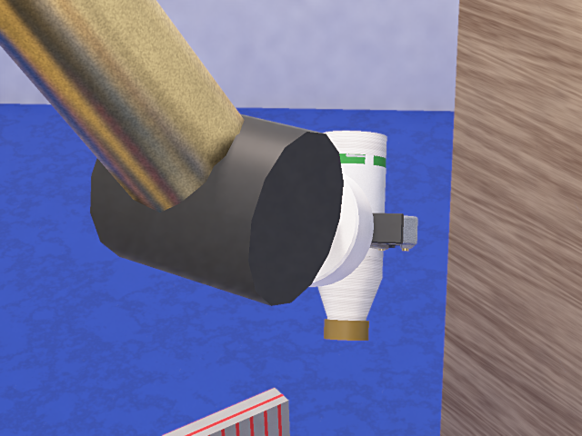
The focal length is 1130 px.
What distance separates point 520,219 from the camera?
5.575 ft

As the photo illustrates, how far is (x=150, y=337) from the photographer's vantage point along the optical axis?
2.69 metres

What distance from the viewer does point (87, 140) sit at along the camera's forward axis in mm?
440

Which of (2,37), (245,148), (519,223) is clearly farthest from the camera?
(519,223)

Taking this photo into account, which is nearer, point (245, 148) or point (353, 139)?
point (245, 148)

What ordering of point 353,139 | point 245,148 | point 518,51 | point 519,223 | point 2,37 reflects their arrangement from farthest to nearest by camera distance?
1. point 519,223
2. point 518,51
3. point 353,139
4. point 245,148
5. point 2,37

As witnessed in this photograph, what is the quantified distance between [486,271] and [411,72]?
202.4 cm

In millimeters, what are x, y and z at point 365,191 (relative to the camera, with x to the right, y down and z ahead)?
(48, -18, 740)

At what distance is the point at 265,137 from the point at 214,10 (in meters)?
3.34

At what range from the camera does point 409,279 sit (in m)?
2.88

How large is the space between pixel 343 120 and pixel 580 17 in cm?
228.9

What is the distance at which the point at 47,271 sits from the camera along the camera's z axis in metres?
2.96

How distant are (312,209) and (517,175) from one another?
1246 mm

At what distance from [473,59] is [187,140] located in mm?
1302

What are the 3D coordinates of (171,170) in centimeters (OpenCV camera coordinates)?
(-4.7, -1.9, 44.1)

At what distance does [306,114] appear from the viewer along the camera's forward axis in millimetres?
3806

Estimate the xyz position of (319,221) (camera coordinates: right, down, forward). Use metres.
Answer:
(0.012, 0.001, 0.483)

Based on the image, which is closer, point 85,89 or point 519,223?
point 85,89

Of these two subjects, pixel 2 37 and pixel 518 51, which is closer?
pixel 2 37

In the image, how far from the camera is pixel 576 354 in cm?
168.2

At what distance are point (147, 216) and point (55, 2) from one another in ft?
0.34

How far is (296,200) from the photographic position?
0.46 m

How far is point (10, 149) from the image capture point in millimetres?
3634
